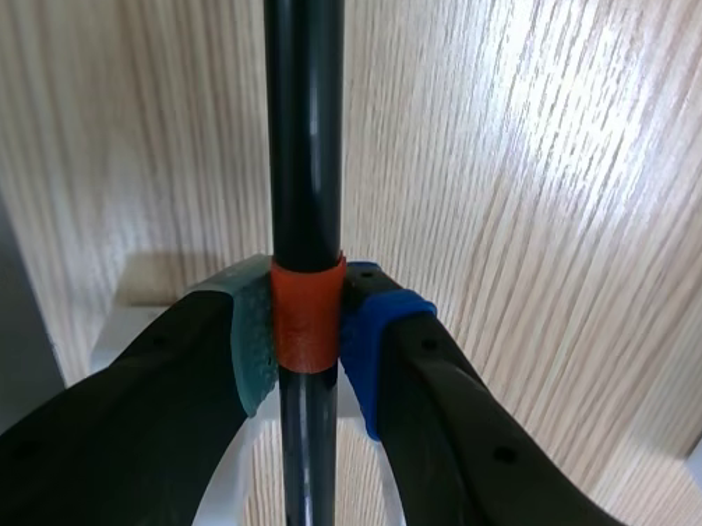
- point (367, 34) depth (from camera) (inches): 5
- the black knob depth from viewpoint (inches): no black knob in view
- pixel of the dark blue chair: no dark blue chair in this image
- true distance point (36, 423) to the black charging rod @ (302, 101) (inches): 2
